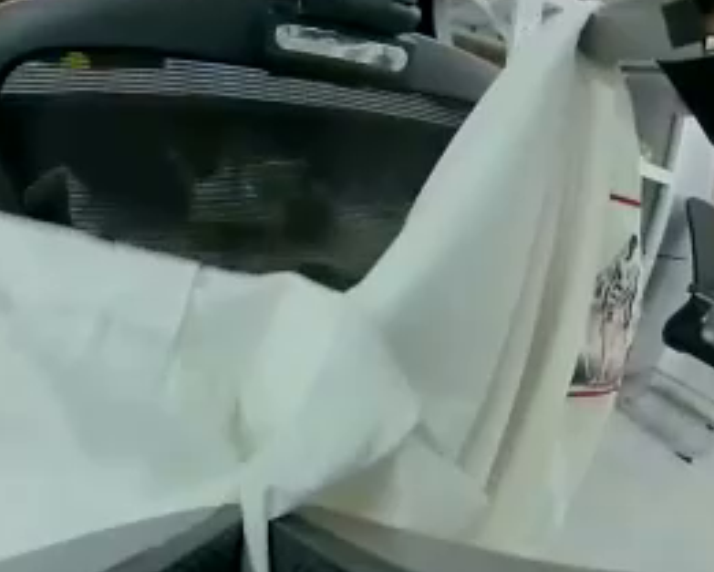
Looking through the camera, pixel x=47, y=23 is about 7 in away.
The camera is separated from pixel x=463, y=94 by 12 in.
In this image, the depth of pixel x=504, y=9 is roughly 44 in.
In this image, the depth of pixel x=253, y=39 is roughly 9 in.
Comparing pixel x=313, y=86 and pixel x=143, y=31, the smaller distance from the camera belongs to pixel x=143, y=31.
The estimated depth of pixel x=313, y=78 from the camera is 10 in.
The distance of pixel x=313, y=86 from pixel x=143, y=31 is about 4 in.
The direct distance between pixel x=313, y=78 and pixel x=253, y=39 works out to 2 in.
